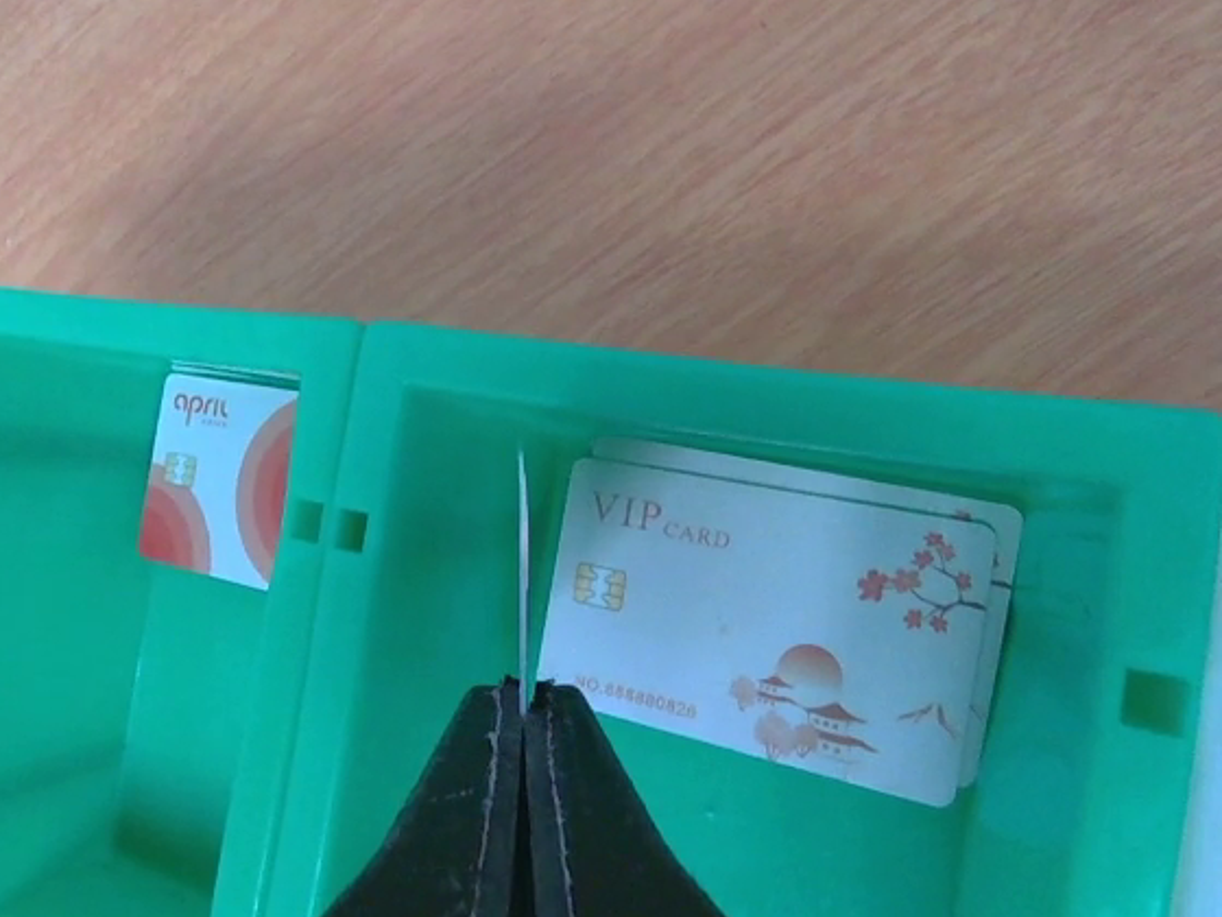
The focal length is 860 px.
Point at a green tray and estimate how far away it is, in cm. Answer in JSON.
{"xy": [103, 752], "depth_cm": 24.4}
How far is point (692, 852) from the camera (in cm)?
18.9
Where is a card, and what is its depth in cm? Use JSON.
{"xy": [758, 621], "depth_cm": 17.4}
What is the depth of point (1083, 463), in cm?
10.4
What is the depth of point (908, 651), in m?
0.164
